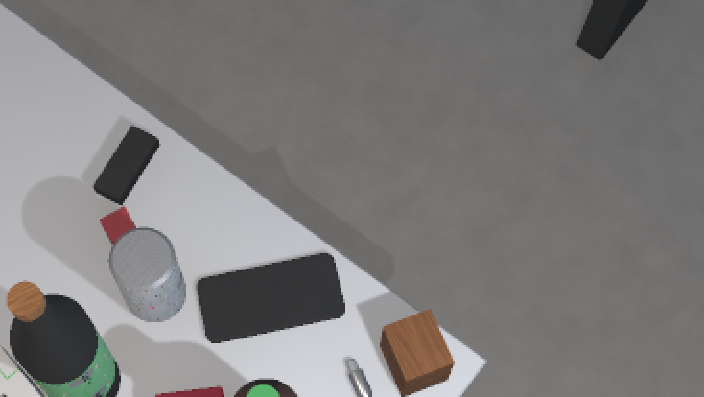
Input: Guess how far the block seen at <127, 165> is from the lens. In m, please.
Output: Roughly 1.42 m from the viewpoint.
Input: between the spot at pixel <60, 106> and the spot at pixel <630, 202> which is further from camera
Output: Probably the spot at pixel <630, 202>.
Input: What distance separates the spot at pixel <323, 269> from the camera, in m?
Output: Estimated at 1.40 m.
